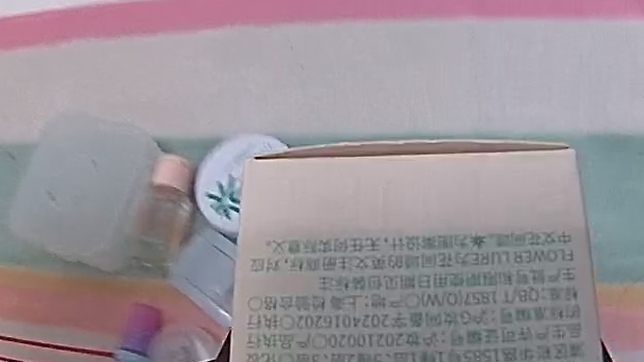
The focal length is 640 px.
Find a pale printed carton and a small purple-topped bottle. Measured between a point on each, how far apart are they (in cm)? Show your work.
Pale printed carton: pixel (415, 290), depth ≈ 8.4 cm
Small purple-topped bottle: pixel (135, 352), depth ≈ 28.6 cm
Difference across the image ≈ 15.8 cm
Depth difference = 28.6 − 8.4 = 20.2 cm
Distance = √(difference across the image² + depth difference²) = √(15.8² + 20.2²) = 25.6 cm
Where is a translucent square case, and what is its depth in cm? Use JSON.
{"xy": [84, 203], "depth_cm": 31.6}
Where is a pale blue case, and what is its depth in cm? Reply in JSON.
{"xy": [207, 271], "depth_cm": 30.7}
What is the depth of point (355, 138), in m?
0.35
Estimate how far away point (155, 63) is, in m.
0.39
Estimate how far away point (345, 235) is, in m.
0.09
